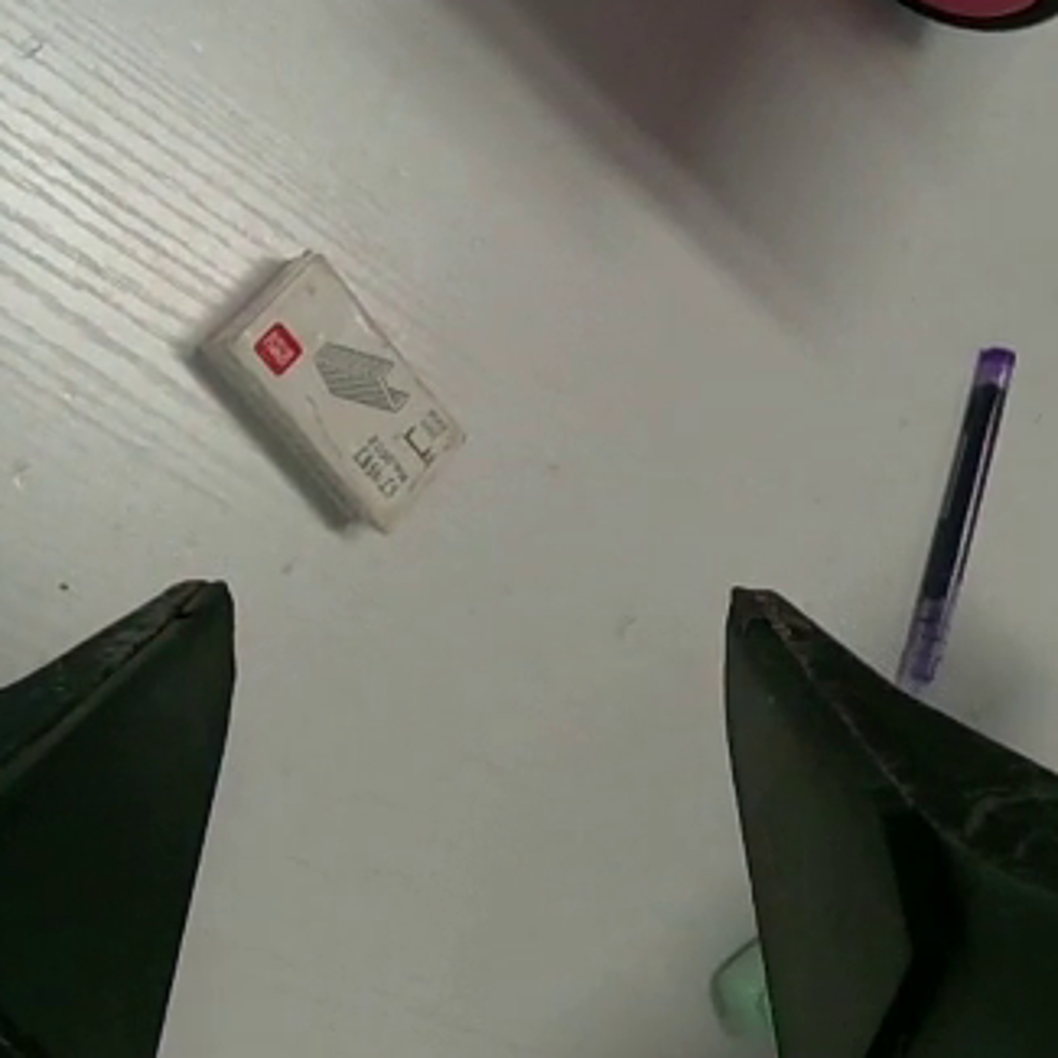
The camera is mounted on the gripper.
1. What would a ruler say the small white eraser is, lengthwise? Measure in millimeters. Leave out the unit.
55
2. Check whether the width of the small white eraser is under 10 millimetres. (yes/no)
No
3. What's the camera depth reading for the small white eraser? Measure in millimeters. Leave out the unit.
266
